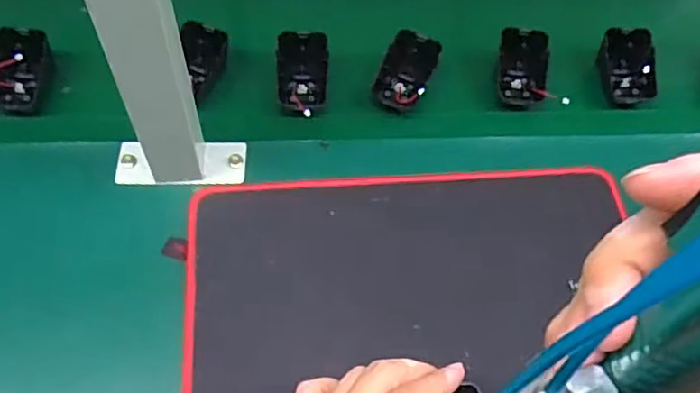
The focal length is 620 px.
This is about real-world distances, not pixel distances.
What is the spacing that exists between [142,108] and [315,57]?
0.177 metres

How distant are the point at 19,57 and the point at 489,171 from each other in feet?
1.250

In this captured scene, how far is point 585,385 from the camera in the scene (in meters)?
0.198

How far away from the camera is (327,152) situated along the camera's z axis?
511 millimetres

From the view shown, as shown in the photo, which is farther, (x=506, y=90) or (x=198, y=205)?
(x=506, y=90)

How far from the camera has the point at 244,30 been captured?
1065 millimetres

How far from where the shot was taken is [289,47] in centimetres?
52.7

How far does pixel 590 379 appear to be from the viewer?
7.79 inches

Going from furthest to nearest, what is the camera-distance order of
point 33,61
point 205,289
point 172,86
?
1. point 33,61
2. point 205,289
3. point 172,86

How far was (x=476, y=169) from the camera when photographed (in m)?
0.494

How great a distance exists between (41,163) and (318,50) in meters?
0.238

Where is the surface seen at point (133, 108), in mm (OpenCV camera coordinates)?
(-139, -57, 402)

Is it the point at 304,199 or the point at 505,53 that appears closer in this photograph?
the point at 304,199

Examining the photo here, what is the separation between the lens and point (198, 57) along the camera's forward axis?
548mm

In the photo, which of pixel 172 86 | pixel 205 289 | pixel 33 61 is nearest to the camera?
pixel 172 86

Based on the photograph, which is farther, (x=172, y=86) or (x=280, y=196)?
(x=280, y=196)

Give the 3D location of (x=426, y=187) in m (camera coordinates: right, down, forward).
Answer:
(0.060, -0.007, 0.490)

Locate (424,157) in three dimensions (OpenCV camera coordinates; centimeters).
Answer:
(6.1, -3.2, 50.9)

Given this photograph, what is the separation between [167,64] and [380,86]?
0.212 metres

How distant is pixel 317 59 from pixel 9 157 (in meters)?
0.255

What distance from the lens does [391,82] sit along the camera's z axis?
541 mm

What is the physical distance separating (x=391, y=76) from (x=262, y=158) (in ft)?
0.446

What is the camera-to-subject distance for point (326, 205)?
0.480 meters
